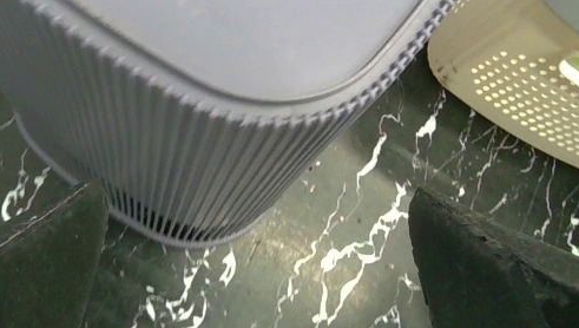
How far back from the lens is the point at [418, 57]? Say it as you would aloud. Fifty-two centimetres.
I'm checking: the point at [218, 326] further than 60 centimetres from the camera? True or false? False.
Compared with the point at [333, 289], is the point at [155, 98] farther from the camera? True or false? False.
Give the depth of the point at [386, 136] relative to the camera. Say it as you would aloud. Forty-nine centimetres.
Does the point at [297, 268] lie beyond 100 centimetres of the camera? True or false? False.
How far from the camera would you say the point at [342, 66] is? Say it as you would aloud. Fifteen centimetres.
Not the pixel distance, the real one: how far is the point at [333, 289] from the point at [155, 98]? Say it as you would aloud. Thirty-three centimetres.
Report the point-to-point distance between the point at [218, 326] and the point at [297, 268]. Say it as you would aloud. Eight centimetres.
